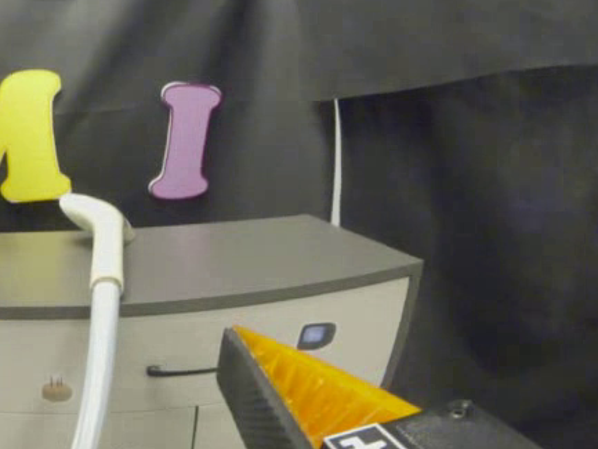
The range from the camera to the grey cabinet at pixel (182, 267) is 0.491 m.
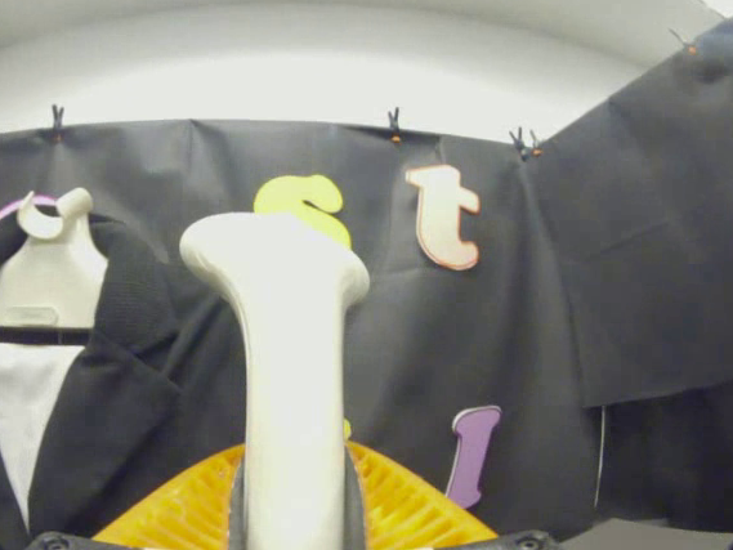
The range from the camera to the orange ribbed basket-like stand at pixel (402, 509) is 0.091 m.
